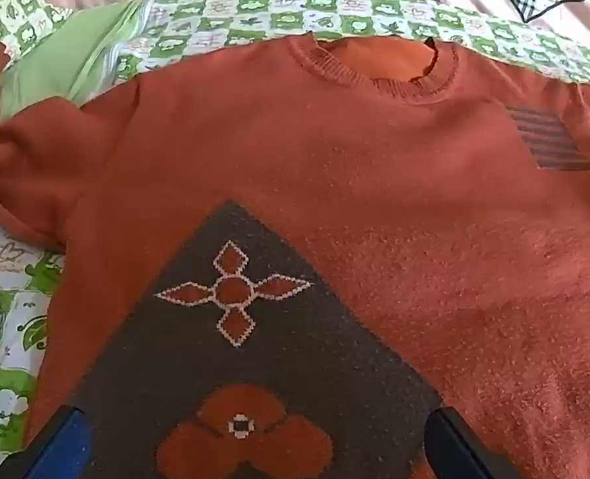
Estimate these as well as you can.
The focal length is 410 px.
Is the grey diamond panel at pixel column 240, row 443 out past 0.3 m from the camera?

No.

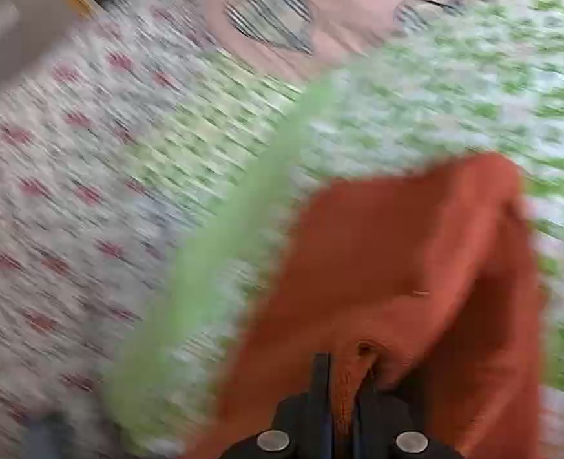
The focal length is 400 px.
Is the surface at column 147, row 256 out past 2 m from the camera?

No.

